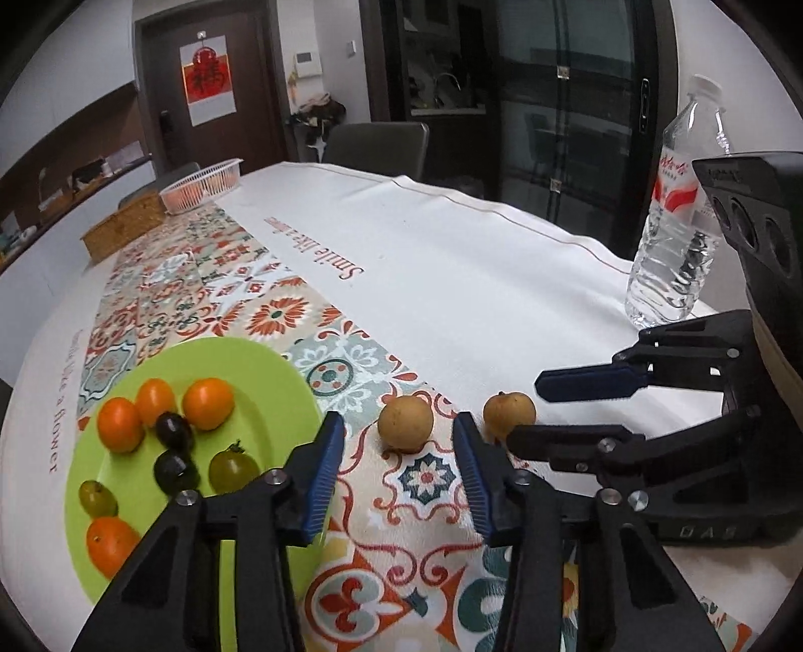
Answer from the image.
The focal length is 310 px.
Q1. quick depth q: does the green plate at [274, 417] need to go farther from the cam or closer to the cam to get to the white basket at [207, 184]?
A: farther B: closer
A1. A

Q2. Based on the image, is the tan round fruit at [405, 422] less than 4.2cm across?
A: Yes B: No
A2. A

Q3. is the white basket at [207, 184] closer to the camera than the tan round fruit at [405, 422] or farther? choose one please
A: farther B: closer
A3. A

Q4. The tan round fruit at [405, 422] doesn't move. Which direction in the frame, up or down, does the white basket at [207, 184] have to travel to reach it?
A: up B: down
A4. B

